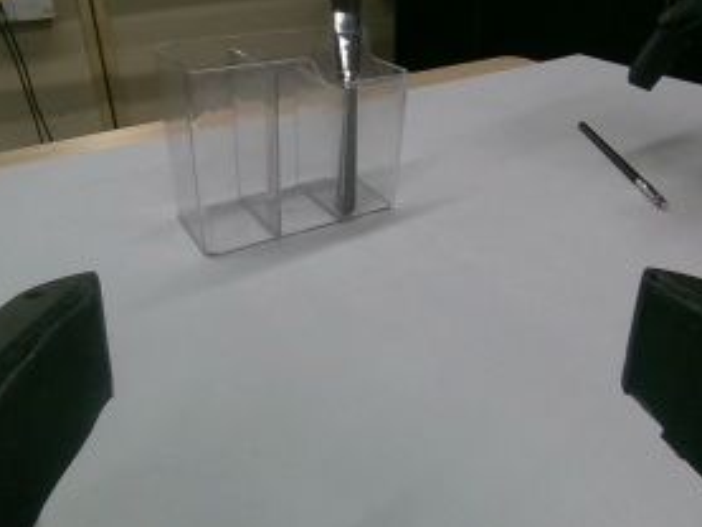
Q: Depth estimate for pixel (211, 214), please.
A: 28.1 centimetres.
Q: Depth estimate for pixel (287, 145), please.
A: 28.3 centimetres.
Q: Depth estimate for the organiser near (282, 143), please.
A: 28.1 centimetres.
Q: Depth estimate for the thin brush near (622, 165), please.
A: 41.5 centimetres.
